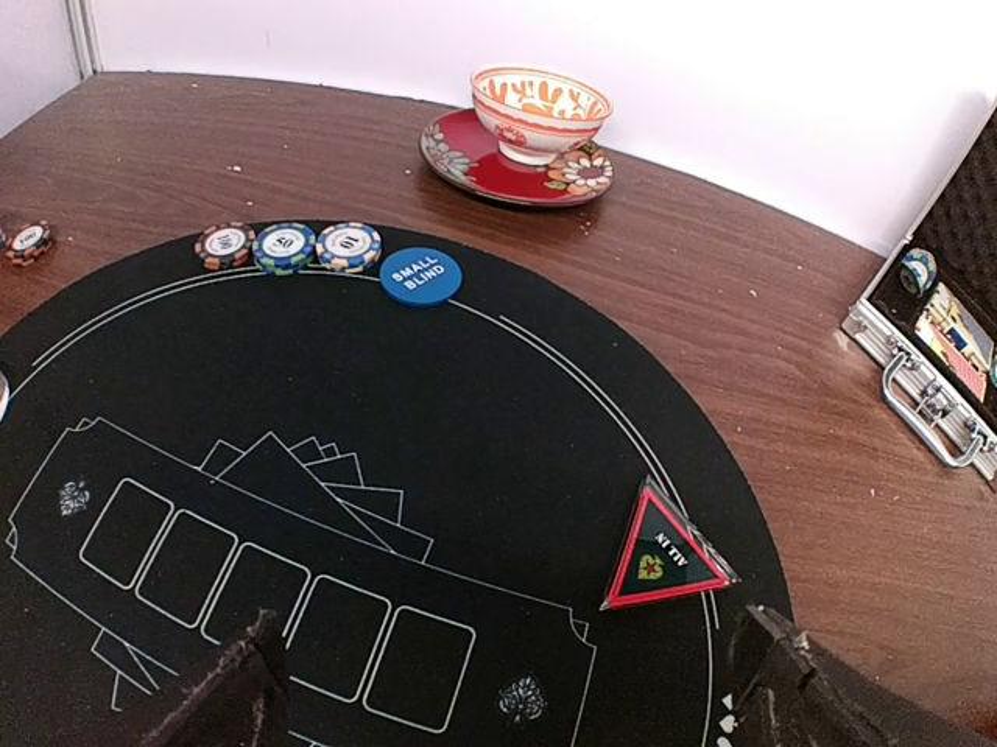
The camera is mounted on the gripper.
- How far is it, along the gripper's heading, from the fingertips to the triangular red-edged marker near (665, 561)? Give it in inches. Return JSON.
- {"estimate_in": 4.2}
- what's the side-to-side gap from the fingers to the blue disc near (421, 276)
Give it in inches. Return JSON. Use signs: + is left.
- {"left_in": 2.1}
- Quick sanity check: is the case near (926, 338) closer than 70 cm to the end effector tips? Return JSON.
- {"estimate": true}
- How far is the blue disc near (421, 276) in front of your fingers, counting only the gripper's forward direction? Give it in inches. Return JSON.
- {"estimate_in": 9.4}
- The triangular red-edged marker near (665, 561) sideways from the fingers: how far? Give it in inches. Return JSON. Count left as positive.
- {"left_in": -2.8}
